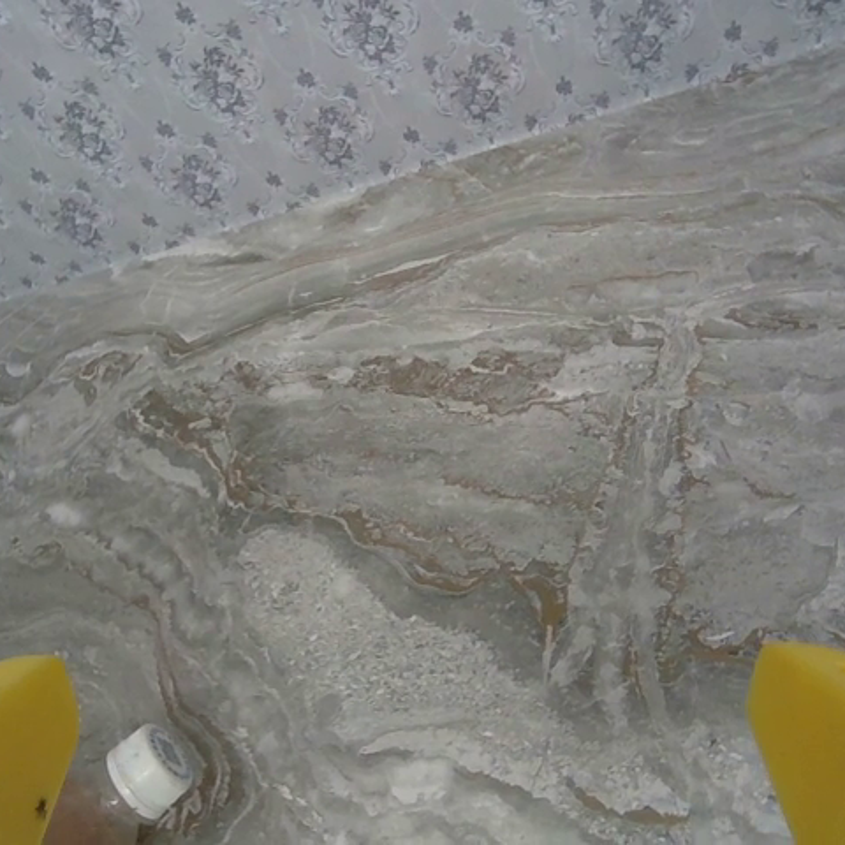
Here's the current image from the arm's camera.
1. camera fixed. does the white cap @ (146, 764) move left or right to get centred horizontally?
Right.
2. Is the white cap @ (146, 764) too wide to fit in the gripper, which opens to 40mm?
Nope.
